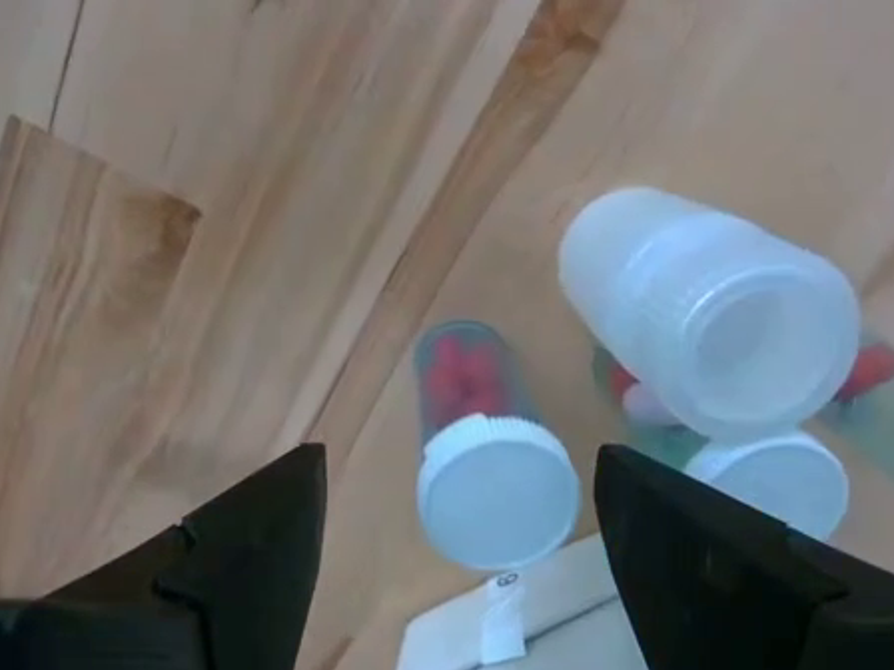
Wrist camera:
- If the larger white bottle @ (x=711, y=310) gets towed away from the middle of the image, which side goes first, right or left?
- right
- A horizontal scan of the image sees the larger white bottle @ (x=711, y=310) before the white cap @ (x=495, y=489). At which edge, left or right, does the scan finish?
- left
